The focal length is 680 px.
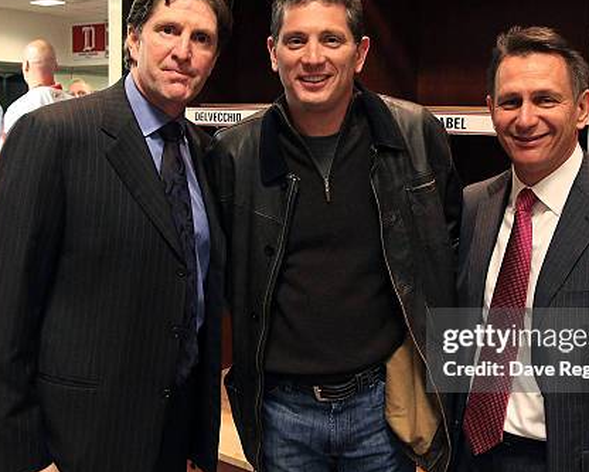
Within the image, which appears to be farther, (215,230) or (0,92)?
(0,92)

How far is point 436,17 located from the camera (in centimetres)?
249

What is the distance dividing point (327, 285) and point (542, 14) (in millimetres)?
1395

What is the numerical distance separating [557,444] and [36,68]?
13.2 feet

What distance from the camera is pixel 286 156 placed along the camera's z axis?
61.4 inches

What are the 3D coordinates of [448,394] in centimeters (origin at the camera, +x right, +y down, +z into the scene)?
(35, 36, 152)

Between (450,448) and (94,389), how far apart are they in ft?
2.52

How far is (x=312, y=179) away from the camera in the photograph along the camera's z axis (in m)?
1.53

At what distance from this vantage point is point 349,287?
1.50 meters

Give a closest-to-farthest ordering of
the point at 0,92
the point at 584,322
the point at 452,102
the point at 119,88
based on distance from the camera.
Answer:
the point at 584,322 < the point at 119,88 < the point at 452,102 < the point at 0,92

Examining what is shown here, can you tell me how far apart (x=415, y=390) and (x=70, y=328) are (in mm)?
759

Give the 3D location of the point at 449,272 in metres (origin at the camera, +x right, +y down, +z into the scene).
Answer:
(0.36, 0.09, 1.57)

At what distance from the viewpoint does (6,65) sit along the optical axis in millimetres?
10337

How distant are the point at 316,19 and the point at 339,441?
935 millimetres

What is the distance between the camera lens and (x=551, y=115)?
1.27 meters

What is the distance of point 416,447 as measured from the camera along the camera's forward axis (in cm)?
155

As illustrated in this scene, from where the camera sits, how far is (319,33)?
1.44m

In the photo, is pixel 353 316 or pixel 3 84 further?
pixel 3 84

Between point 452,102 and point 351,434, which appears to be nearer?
point 351,434

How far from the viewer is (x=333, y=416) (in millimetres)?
1532

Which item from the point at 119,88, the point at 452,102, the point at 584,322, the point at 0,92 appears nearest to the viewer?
the point at 584,322

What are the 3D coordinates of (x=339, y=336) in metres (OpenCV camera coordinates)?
(0.10, 0.22, 1.50)

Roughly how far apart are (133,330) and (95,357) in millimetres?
88
